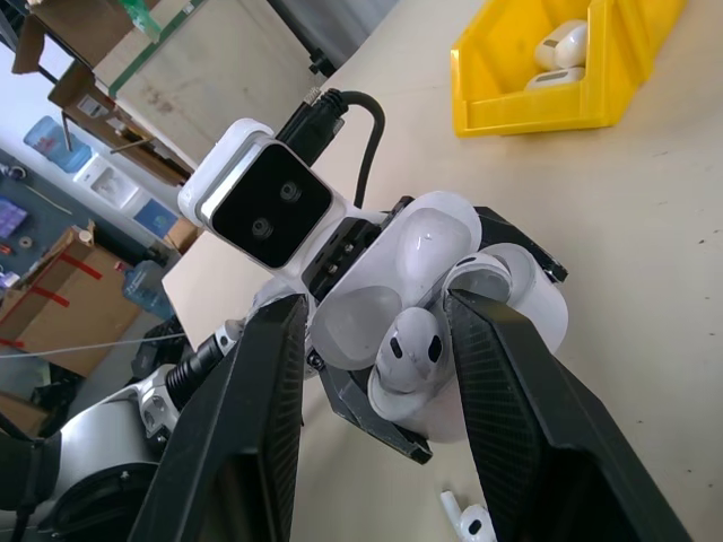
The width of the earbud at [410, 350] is 1.5 cm.
